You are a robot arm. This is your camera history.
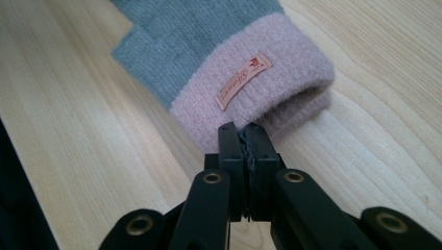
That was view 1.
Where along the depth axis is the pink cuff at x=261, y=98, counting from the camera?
0.104 m
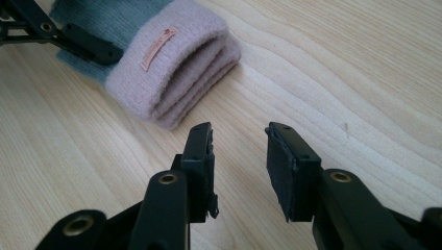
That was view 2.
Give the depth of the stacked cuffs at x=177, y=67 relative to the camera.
0.134 m
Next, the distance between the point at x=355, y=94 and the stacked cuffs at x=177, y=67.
0.116 m
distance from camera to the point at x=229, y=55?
0.153 m
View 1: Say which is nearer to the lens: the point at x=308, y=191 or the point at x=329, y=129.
the point at x=308, y=191
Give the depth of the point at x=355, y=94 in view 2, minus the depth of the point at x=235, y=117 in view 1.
0.037 m
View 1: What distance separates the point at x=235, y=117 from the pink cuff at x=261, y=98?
0.016 m
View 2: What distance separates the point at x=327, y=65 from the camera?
0.157 m
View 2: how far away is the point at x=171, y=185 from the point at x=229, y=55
0.111 m
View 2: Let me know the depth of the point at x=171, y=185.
0.065 m
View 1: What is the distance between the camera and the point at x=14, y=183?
0.180 m
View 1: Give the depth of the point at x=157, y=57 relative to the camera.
0.156 m
